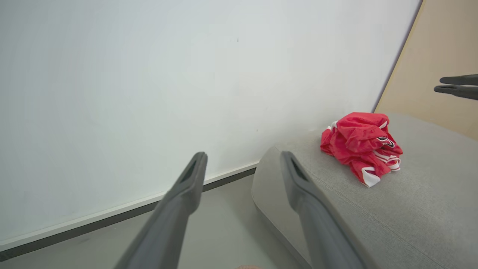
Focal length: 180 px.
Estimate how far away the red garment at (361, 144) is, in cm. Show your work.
Physical size ≈ 15.9 cm
Opposite edges: (344, 116), (380, 176)
Size in the image = √((380 − 344)² + (176 − 116)²) = 70 px
Depth = focal length × physical size / size in the image = 180 × 15.9 / 70 = 40.9 cm
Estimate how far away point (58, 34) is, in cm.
35.1
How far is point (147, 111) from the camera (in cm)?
52.3
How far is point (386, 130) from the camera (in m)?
0.426
